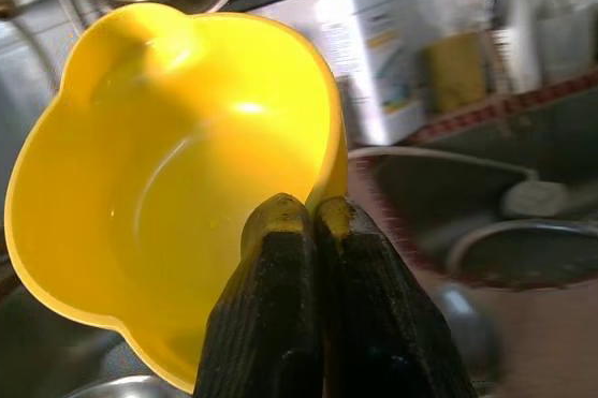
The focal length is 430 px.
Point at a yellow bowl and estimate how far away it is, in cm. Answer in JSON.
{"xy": [183, 119], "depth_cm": 19.2}
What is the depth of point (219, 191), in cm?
17.8
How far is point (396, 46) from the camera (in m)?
0.51
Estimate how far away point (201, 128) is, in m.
0.19
